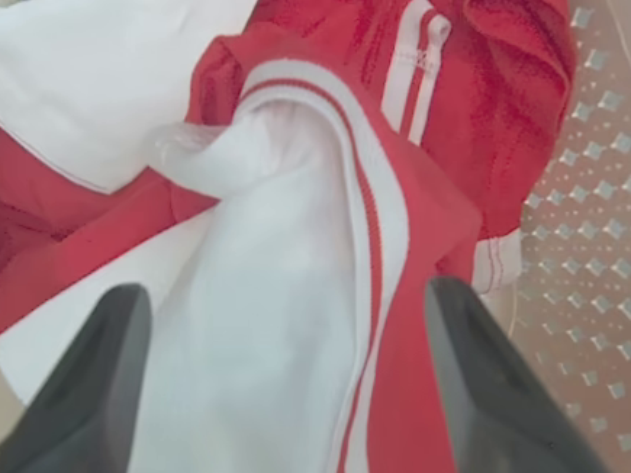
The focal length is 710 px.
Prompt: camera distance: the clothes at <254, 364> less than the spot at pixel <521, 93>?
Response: yes

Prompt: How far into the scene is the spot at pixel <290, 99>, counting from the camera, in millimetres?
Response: 130 millimetres

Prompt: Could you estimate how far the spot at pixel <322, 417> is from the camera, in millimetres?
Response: 137 millimetres

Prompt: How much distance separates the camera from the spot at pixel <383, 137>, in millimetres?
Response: 133 millimetres

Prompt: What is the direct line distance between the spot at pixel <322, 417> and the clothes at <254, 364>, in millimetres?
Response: 16 millimetres

